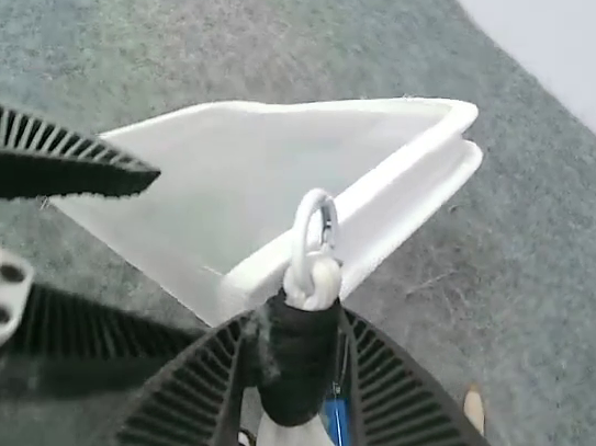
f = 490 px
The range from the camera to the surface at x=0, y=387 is 0.102 m.
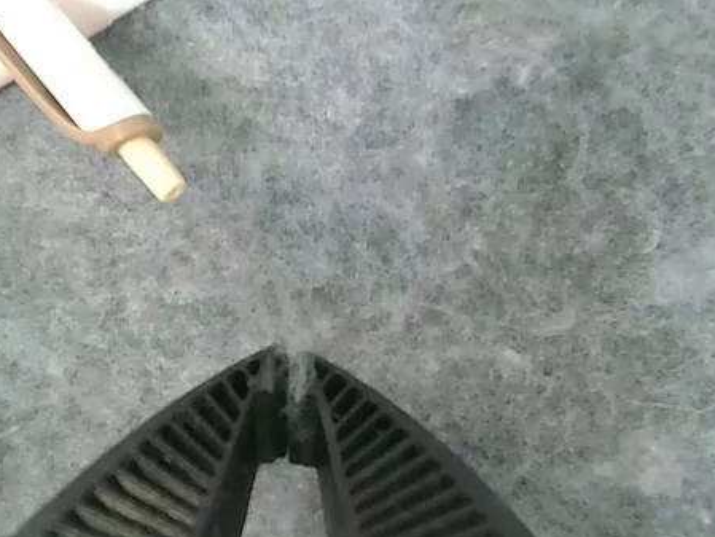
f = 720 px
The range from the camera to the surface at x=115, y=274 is 0.143 m.
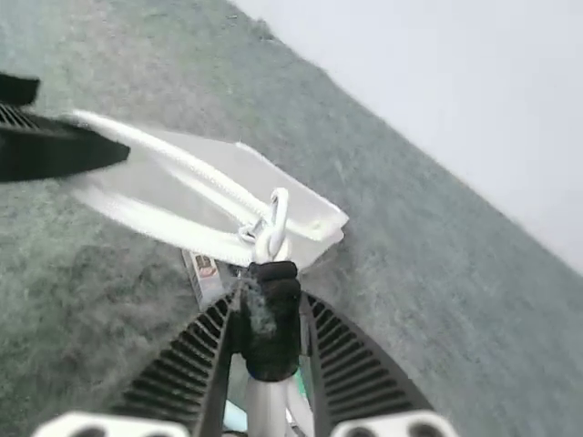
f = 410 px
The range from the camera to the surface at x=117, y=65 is 0.472 m.
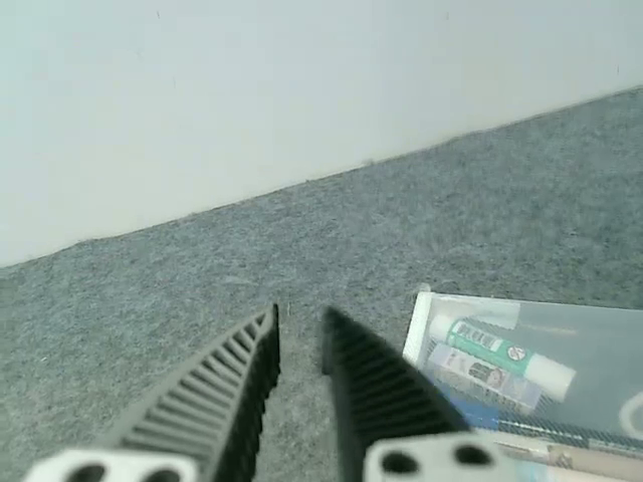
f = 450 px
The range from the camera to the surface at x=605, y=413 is 0.232 m.
